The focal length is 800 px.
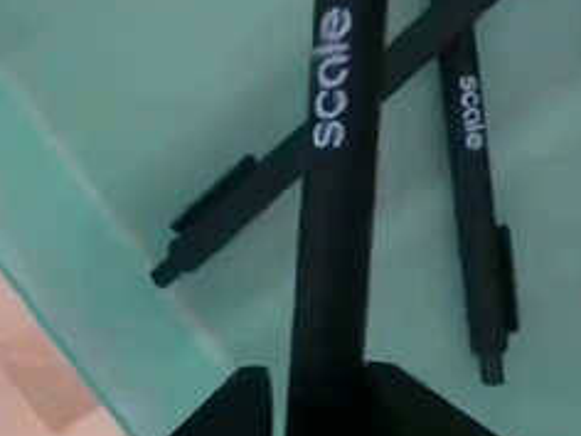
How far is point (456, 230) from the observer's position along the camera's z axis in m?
0.213

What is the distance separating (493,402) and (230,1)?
12.9cm

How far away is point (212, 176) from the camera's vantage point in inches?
8.36

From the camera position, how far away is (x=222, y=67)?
0.685ft

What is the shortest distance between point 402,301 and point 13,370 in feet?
0.364

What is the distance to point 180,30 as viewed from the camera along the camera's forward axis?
0.208 meters

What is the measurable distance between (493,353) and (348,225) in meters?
0.132

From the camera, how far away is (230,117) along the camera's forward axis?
8.28 inches

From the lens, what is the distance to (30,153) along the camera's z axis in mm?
212

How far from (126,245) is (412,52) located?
9.0cm

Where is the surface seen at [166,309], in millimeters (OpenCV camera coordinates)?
(-35, 25, 217)

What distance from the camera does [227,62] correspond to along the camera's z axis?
209mm

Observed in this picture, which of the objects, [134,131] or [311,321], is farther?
[134,131]

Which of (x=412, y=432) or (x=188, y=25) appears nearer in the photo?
(x=412, y=432)

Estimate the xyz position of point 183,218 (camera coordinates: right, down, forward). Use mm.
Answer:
(-29, 0, 212)

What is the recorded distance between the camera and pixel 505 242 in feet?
0.703
